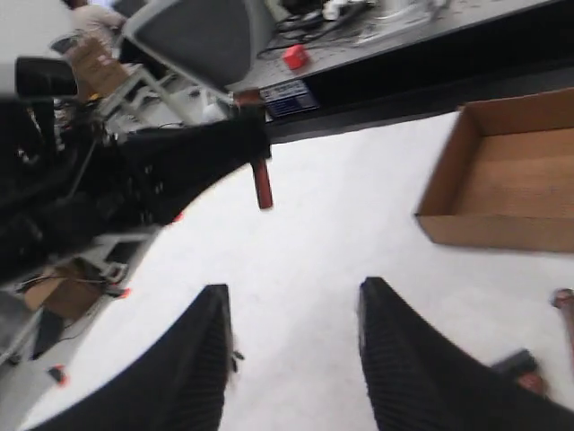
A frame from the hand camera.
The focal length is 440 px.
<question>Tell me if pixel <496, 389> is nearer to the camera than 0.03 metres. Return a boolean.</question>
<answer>false</answer>
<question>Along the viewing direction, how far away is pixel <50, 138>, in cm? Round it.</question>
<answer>24 centimetres</answer>
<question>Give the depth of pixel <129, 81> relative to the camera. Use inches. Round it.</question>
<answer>107 inches</answer>
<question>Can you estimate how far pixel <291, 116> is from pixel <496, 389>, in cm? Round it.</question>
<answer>83 centimetres</answer>
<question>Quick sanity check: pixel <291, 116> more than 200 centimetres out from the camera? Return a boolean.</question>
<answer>false</answer>
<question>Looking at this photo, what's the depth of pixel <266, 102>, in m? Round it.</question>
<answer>0.92 metres</answer>
